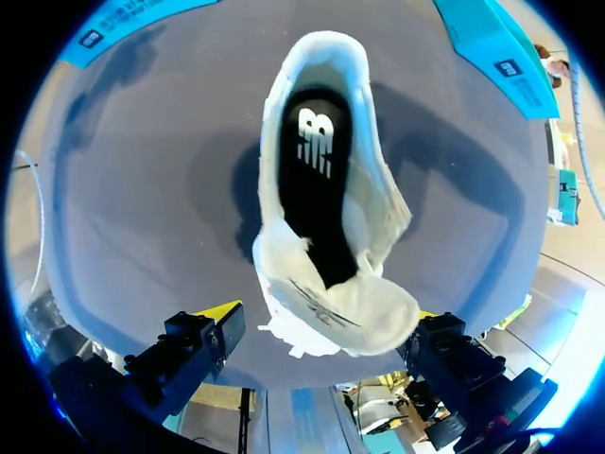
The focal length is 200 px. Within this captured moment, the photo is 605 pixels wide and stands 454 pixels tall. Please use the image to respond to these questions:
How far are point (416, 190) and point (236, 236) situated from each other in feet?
0.72

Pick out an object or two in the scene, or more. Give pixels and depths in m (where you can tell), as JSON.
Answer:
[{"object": "tongue", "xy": [345, 303]}, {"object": "black insole", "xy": [317, 161], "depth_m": 0.157}]

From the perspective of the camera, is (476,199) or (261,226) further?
(476,199)

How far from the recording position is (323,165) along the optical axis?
15.8 centimetres

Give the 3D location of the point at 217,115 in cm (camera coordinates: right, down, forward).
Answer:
(-10.4, -12.3, 16.5)

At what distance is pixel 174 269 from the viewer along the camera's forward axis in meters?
0.20

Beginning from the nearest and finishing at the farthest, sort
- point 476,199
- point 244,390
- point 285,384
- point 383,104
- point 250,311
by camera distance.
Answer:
point 383,104 < point 250,311 < point 476,199 < point 285,384 < point 244,390

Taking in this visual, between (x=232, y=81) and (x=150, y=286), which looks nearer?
(x=232, y=81)

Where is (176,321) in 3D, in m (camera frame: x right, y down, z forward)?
(-0.060, 0.038, 0.064)

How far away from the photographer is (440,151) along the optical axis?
21.7 centimetres

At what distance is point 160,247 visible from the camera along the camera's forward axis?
0.610 feet

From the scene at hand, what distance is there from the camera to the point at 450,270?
26.9 centimetres

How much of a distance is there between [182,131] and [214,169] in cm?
6.3

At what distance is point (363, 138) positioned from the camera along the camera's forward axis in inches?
4.67

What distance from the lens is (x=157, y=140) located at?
15.6 cm

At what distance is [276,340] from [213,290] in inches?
4.28

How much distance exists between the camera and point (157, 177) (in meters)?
0.17

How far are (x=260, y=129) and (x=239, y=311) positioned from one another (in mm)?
170
